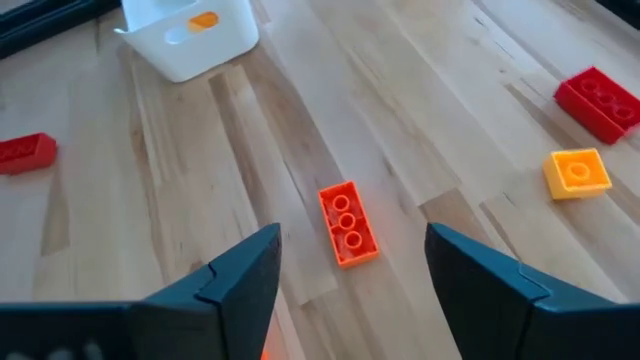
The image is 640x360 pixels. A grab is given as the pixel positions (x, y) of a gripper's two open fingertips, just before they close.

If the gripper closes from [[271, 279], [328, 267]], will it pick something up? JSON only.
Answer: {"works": false, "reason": "misses"}

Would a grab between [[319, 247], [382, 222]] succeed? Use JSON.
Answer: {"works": true}

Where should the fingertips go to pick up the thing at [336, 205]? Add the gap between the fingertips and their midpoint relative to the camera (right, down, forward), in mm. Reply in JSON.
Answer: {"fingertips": [[318, 236], [379, 216]], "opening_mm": 54, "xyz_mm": [18, 38, 269]}

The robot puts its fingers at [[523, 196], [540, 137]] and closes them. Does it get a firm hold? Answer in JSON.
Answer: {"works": false, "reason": "slips"}

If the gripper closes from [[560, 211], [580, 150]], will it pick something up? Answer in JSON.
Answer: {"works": true}

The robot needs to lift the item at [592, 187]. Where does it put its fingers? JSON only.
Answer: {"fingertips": [[564, 142], [575, 221]]}

